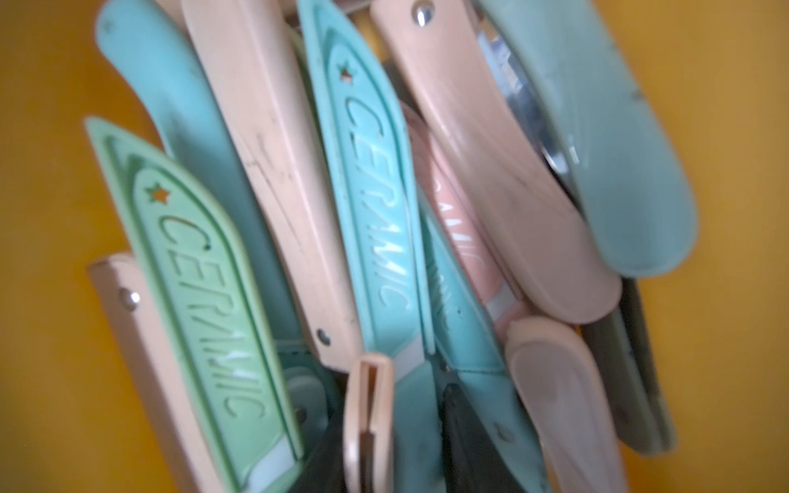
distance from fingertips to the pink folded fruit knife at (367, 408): 3.4 cm.
